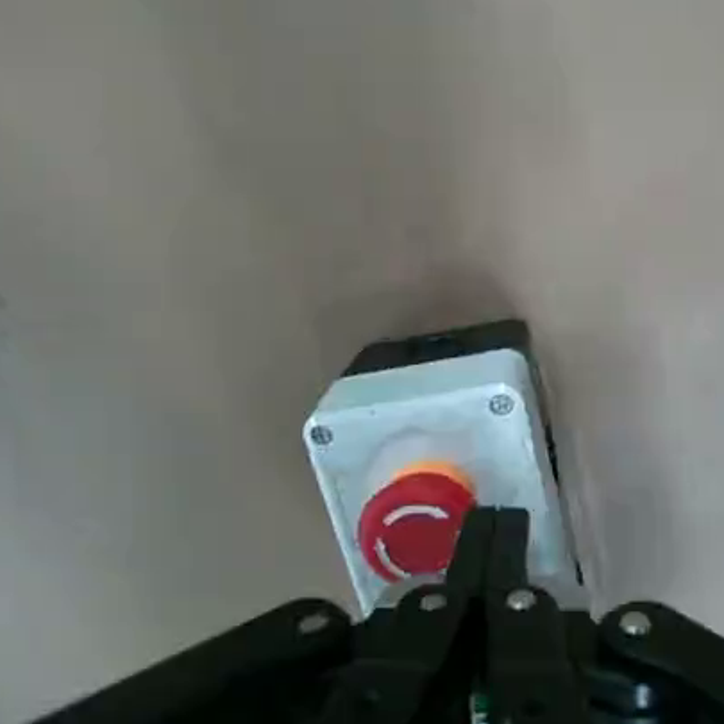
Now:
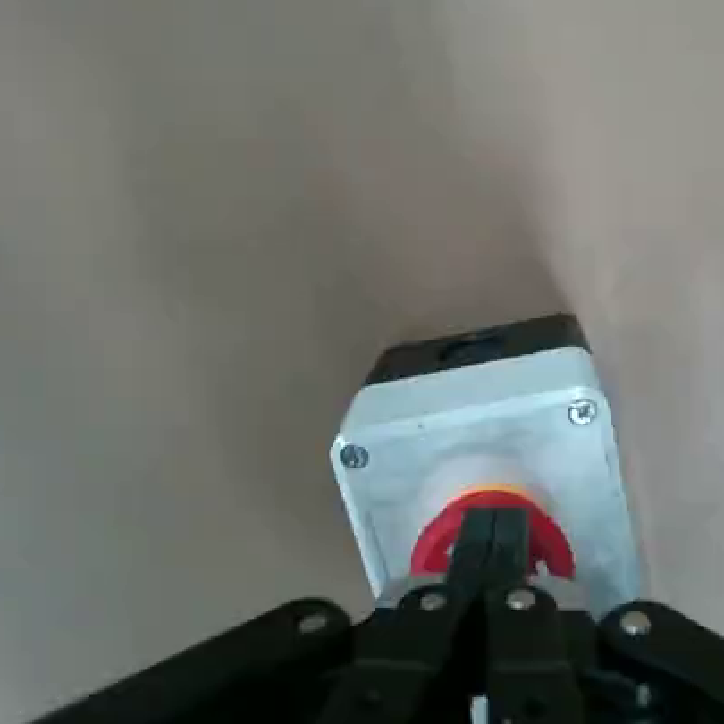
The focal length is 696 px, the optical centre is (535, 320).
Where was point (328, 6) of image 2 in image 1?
[313, 63]
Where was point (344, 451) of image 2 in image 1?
[313, 430]
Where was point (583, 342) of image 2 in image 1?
[526, 343]
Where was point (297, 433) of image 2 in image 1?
[294, 414]
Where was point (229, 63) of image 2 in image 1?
[234, 110]
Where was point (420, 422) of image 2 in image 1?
[373, 410]
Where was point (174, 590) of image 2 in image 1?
[195, 543]
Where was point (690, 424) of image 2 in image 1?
[627, 415]
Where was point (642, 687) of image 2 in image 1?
on the gripper
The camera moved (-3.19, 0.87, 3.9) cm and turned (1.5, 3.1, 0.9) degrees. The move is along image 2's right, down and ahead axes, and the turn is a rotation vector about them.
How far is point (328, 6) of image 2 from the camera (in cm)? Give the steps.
Match in image 1: (313, 63)
Lens distortion: small
Without the rotation = (313, 63) rotated by (-1.5, -3.1, -0.9) degrees = (269, 83)
Shift in y = 83 - 6 = 77 px
Pixels from centre = 83 - 320 = -237 px
Depth = (focal length * move down - pixels from centre * move ahead) / shift = (696 * 0.87 - (-237) * 3.9) / 77 = (605.52 - (-924.3)) / 77 = 1529.82 / 77 = 19.9 cm
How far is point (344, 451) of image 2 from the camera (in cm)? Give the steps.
Match in image 1: (313, 430)
Lens distortion: small
Without the rotation = (313, 430) rotated by (-1.5, -3.1, -0.9) degrees = (272, 455)
Shift in x = 272 - 344 = -72 px
Pixels from centre = 272 - 535 = -263 px
Depth = (focal length * move right - pixels from centre * move ahead) / shift = (696 * (-3.19) - (-263) * 3.9) / (-72) = (-2220.24 - (-1025.7)) / (-72) = -1194.54 / (-72) = 16.6 cm
